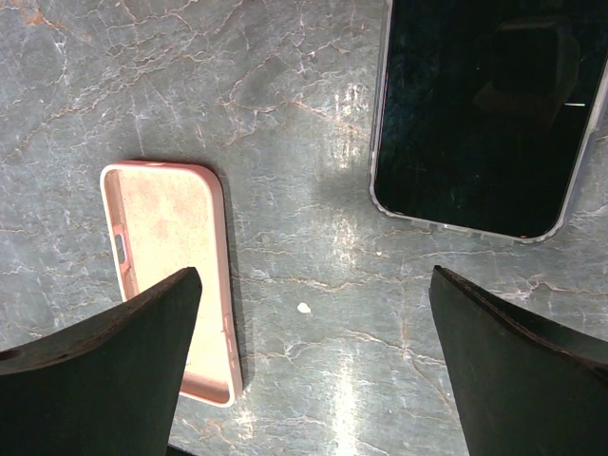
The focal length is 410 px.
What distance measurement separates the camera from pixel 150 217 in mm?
240

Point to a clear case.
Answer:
[499, 115]

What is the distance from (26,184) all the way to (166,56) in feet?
0.518

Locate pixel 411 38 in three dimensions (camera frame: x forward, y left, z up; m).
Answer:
(0.144, -0.039, 0.068)

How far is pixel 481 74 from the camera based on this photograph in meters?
0.138

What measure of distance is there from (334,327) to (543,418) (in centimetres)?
14.3

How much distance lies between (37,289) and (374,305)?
0.272m

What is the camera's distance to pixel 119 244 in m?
0.252

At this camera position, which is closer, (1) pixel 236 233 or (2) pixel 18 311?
(1) pixel 236 233

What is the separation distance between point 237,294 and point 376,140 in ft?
0.400

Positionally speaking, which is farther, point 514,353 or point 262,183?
point 262,183

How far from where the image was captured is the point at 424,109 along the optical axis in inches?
5.90

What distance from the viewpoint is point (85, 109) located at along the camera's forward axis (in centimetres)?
23.7

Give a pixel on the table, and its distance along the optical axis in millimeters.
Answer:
(315, 275), 207 millimeters

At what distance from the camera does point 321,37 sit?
0.547ft

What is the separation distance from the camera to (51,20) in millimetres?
226

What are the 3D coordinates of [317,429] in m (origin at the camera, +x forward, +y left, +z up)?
(0.244, -0.008, -0.121)

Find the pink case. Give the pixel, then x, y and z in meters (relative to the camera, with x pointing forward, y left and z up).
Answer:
[168, 226], at (0.236, 0.077, 0.001)

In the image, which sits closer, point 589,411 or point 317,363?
point 589,411

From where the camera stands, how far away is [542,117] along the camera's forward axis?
0.439 feet
